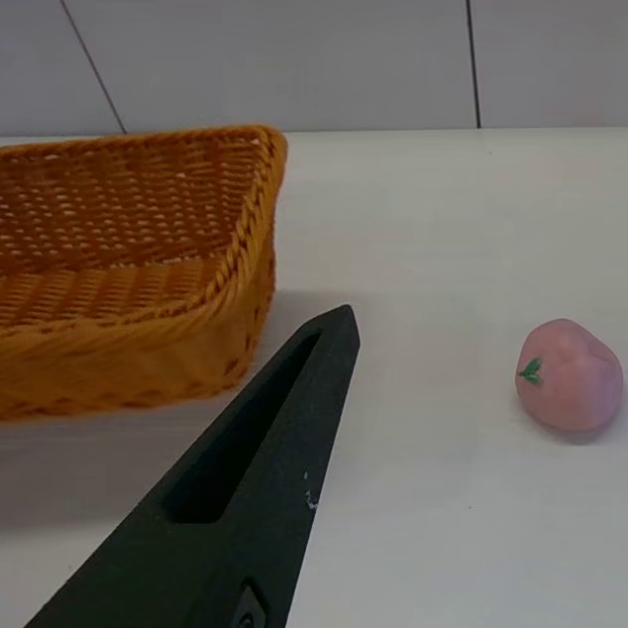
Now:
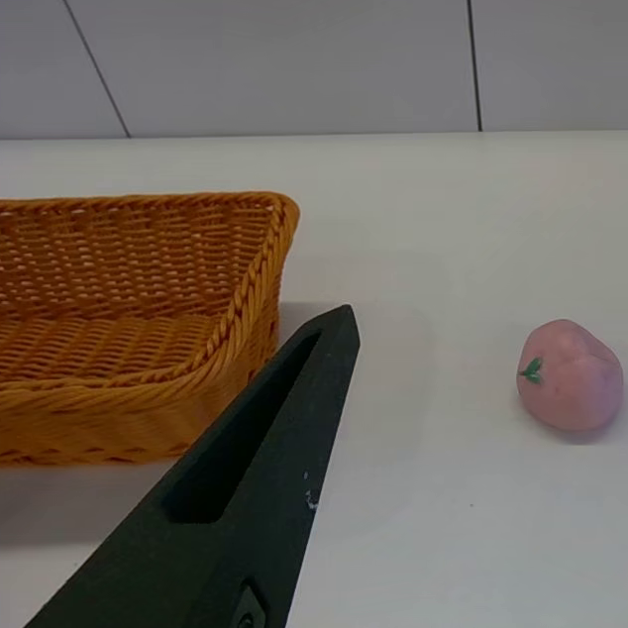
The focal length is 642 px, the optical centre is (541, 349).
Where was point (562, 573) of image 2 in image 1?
[560, 574]
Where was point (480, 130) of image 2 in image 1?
[479, 127]
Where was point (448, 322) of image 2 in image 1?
[447, 321]
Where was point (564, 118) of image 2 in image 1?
[564, 115]
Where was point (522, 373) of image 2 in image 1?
[521, 374]
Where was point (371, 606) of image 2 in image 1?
[370, 608]
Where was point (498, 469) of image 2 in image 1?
[497, 469]
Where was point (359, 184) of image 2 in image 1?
[358, 182]
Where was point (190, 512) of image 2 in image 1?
on the gripper
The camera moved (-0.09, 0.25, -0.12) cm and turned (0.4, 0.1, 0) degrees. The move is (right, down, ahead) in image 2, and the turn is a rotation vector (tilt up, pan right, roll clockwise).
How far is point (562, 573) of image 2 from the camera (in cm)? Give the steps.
In image 1: (560, 574)
Lens distortion: small
With the camera's turn undone = (560, 574) rotated by (-0.4, -0.1, 0) degrees = (559, 579)
Shift in y = 579 − 573 = 6 px, too small to triangulate
Depth ≈ 27.7 cm
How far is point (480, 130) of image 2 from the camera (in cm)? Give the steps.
In image 1: (479, 127)
Lens distortion: small
With the camera's turn undone = (479, 127) rotated by (-0.4, -0.1, 0) degrees = (478, 132)
Shift in x = 478 − 480 = -2 px, too small to triangulate
Depth ≈ 67.2 cm
